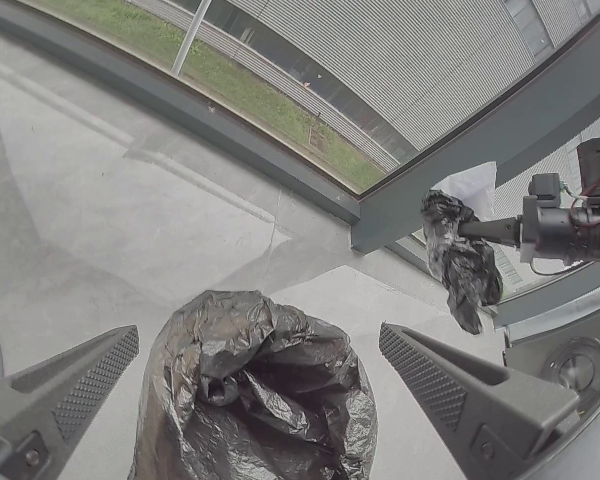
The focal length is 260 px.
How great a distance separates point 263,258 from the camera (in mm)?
501

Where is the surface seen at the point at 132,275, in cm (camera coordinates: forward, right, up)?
(33.2, -24.6, -6.0)

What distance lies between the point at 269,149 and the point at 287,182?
8.8cm

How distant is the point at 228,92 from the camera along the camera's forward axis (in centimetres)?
49.0

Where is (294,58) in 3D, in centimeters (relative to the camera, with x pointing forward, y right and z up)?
(43.3, 0.0, 35.8)

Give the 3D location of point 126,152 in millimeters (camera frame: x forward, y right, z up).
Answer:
(366, -304, 149)

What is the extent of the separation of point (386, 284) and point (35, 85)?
0.980 m

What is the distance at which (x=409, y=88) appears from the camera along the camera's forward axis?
0.469 meters

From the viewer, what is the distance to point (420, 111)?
0.513 metres

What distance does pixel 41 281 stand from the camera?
238mm

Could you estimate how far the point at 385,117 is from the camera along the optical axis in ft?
1.761

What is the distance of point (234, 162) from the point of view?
531mm

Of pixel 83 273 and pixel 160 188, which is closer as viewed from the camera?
pixel 83 273

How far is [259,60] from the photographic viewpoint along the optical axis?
0.434m

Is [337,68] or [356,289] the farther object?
[356,289]

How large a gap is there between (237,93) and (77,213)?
407 mm

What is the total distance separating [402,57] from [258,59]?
291mm

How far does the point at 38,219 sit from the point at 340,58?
0.596m

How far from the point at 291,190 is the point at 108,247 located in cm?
42.2

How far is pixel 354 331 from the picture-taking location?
2.009 ft

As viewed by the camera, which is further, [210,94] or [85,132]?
[210,94]
